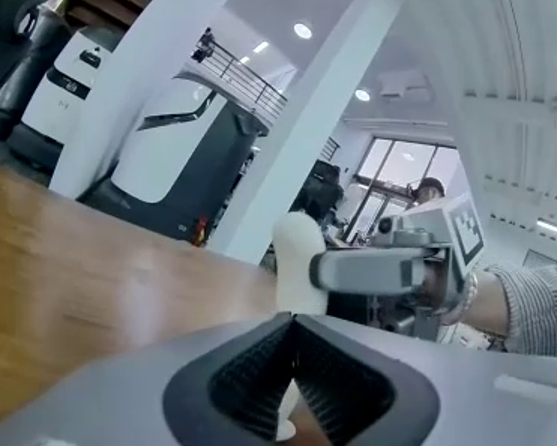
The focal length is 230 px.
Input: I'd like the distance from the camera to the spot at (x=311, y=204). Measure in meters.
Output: 2.25 meters
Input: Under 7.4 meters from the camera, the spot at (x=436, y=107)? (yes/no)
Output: yes
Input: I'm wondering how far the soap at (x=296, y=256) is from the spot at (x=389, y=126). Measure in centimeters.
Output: 812 centimeters
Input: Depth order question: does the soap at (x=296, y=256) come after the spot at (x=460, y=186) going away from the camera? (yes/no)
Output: no
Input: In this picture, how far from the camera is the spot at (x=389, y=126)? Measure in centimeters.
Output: 665 centimeters
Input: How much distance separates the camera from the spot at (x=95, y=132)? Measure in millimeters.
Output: 928 millimeters
